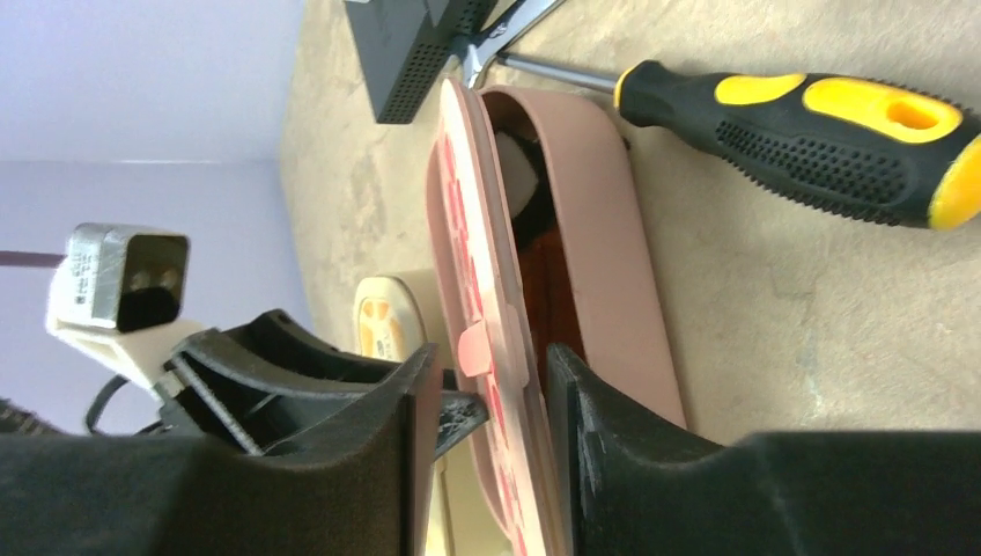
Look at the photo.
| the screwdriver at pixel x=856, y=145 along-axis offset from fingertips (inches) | 0.3 |
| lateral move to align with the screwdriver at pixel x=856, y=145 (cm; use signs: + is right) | 7.6 |
